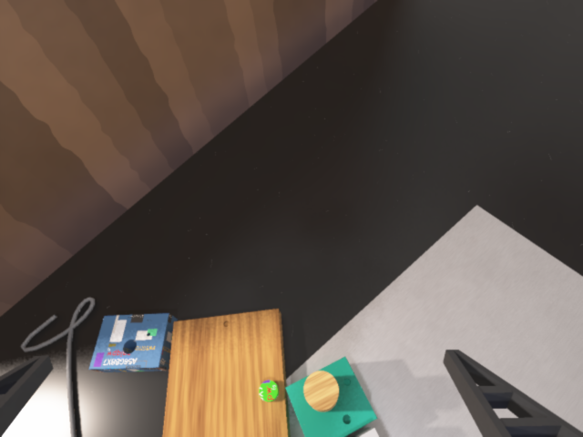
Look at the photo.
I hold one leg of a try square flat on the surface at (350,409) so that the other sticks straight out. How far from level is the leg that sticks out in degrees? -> 90
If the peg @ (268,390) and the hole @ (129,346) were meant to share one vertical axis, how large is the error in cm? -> 18.0
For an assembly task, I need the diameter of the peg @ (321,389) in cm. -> 3.1
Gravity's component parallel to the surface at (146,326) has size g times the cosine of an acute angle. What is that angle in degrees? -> 90
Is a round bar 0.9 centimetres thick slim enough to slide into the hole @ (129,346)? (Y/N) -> Y
